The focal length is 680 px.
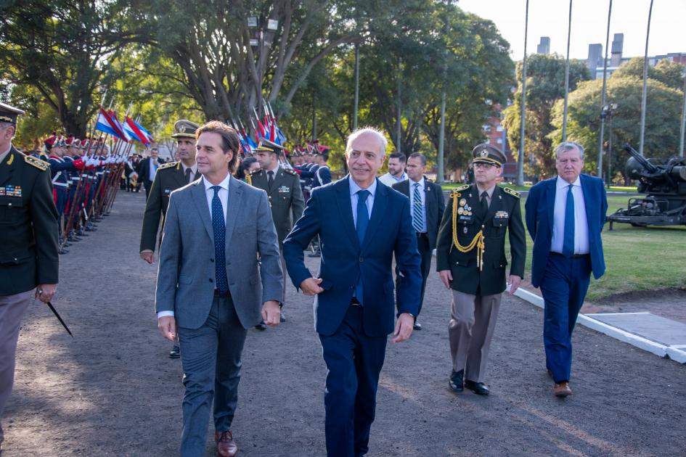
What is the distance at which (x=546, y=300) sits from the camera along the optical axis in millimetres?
5758

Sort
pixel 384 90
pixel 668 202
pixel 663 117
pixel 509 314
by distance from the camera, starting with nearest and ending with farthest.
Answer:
pixel 509 314, pixel 668 202, pixel 384 90, pixel 663 117

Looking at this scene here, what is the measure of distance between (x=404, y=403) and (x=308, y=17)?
23.5 m

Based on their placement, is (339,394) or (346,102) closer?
(339,394)

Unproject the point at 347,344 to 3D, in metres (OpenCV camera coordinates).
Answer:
(0.02, 0.65, 3.77)

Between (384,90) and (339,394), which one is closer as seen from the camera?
(339,394)

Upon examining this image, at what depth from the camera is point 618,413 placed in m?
5.03

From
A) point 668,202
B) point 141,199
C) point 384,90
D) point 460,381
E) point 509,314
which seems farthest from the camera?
point 384,90

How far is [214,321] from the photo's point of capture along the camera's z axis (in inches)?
152

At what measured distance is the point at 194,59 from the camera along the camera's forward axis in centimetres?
2656

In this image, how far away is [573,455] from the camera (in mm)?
4266

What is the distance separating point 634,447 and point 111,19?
80.7ft

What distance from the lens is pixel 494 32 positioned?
49.4 m

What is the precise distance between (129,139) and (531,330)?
468 inches

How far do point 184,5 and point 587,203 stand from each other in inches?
786

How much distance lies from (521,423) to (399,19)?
2686 centimetres

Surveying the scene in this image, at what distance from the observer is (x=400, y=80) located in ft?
106

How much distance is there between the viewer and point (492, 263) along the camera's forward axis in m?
5.60

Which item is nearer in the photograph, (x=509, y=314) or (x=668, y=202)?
(x=509, y=314)

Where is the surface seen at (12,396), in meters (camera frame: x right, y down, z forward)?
(-2.46, 1.25, 5.04)

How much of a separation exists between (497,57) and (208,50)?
27.1 meters

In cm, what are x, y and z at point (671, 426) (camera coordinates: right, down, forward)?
(232, 140, 478)

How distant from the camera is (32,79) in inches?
1111
